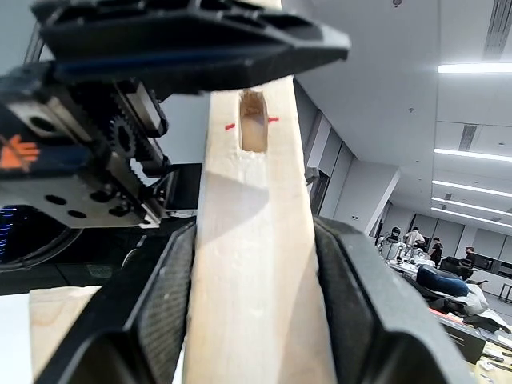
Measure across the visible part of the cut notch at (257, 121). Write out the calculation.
Real span ≈ 1.2 cm
Edges: (240, 121), (267, 121)
Span in pixels = 267 − 240 = 27 px
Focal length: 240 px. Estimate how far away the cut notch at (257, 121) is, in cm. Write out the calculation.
Distance from the camera = focal length × real span ÷ span in pixels = 240 × 1.2 ÷ 27 = 10.7 cm
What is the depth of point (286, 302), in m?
0.07
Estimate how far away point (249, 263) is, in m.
0.08
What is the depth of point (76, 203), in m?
0.10
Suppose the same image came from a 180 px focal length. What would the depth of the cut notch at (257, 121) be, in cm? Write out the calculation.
Distance from the camera = focal length × real span ÷ span in pixels = 180 × 1.2 ÷ 27 = 8.0 cm
